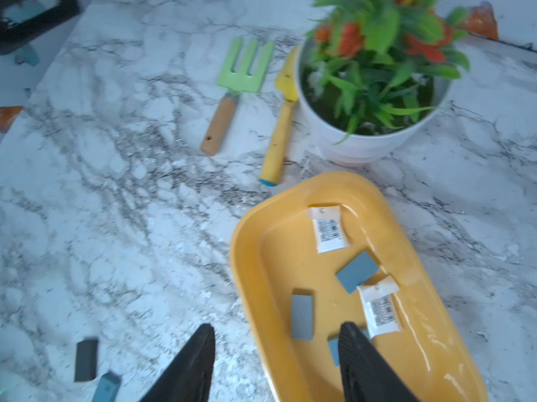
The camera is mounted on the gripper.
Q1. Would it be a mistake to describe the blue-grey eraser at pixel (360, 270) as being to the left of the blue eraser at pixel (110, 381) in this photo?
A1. yes

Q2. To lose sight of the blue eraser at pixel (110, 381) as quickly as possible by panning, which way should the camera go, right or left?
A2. right

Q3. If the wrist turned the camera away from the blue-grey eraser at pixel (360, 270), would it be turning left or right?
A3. left

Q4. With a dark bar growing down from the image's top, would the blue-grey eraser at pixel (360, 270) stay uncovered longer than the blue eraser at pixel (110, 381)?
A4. no

